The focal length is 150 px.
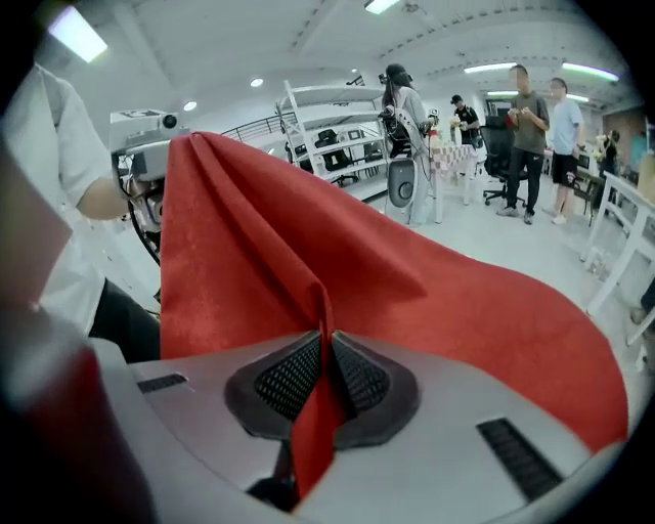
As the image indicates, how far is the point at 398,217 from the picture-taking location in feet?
5.849

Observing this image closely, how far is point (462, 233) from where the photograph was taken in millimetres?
1184

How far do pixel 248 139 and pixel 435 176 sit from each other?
27.891 feet

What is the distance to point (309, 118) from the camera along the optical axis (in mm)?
1485

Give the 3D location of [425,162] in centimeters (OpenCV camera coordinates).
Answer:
(84.9, -89.3, 113.1)

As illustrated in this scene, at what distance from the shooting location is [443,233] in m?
1.268

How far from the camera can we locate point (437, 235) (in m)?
1.275

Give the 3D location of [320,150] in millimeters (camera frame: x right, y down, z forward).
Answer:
(-131, -1383, 1700)

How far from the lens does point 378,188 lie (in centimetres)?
240.4

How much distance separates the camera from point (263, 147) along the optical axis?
640.1 centimetres

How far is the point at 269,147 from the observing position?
6.586 meters

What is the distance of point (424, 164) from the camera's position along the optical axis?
3.735ft

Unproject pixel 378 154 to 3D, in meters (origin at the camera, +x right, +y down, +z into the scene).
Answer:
(1.074, -2.451, 3.049)
